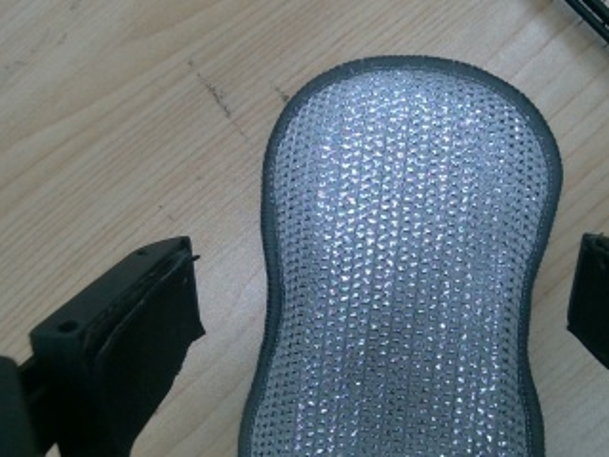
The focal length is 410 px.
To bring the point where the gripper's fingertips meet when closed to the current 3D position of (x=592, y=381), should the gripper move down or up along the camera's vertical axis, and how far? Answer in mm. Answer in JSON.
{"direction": "down", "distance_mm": 47}

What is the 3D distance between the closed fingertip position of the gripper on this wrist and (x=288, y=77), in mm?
91

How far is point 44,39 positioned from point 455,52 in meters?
0.175

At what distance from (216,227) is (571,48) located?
0.491 ft

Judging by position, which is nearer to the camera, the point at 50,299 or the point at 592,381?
the point at 592,381

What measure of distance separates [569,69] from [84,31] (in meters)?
0.199

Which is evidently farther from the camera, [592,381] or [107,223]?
[107,223]

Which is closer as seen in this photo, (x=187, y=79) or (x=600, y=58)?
(x=600, y=58)

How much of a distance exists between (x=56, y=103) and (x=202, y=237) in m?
0.089

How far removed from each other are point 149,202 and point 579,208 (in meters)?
0.163

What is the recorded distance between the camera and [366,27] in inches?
6.37

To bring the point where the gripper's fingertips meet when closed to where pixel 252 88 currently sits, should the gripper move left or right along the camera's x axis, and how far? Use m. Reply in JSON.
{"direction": "left", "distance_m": 0.040}

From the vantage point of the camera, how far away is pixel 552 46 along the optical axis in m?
0.145

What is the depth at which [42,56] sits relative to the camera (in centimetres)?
18.9

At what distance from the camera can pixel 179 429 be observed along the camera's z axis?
16.4 cm

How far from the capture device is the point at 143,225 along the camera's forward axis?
0.170 meters

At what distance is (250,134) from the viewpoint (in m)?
0.166

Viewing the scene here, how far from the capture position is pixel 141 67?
0.178 metres

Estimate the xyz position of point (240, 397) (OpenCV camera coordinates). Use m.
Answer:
(-0.024, 0.065, 0.161)

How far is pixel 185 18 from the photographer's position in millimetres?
178

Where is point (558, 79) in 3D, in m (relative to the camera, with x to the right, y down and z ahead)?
(0.093, -0.055, 0.144)

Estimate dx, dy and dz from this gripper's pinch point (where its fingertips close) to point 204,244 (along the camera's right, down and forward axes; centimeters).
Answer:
(-5.8, -0.1, 5.2)

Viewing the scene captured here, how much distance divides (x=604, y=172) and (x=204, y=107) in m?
0.153

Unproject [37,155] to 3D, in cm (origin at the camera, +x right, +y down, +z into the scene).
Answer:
(-11.3, -3.1, 18.4)

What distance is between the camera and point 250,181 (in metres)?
0.164
